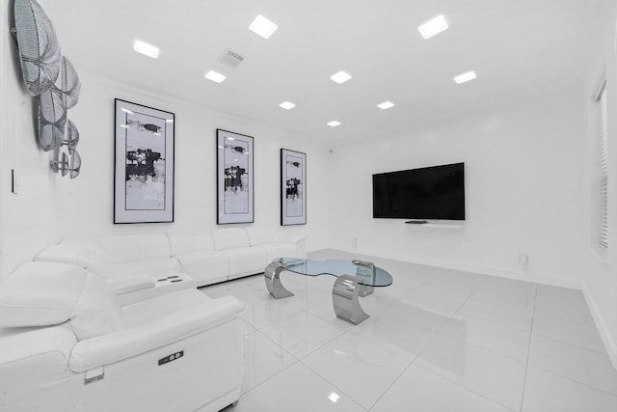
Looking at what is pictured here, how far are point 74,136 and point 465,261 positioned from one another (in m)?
6.12

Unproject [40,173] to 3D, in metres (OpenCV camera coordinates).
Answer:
(-2.21, -0.27, 1.93)

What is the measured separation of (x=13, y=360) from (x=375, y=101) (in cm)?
471

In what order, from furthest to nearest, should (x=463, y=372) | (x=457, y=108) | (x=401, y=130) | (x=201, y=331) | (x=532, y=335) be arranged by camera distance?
(x=401, y=130) → (x=457, y=108) → (x=532, y=335) → (x=463, y=372) → (x=201, y=331)

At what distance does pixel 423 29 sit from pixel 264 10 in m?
1.64

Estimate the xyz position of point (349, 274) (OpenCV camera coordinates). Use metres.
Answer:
(0.47, 0.78, 2.67)

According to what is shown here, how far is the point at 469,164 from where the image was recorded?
446cm

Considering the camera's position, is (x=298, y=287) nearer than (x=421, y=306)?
No

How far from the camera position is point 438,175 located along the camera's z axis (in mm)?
4711

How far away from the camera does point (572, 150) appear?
3.50 m

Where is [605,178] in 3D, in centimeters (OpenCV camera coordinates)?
(323, -30, 255)

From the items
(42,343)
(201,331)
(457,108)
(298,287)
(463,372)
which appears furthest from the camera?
(457,108)

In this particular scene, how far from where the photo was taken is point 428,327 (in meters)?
2.34

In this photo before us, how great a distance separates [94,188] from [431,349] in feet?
15.0

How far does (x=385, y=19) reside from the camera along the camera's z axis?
2340 mm

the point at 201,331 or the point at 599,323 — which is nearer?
the point at 201,331

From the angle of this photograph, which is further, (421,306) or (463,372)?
(421,306)

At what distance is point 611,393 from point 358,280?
1.77 meters

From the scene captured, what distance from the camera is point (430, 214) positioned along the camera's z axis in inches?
189

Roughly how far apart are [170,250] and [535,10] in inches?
205

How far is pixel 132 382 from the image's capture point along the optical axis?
105cm

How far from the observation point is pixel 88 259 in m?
2.06

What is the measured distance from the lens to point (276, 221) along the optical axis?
5586 mm
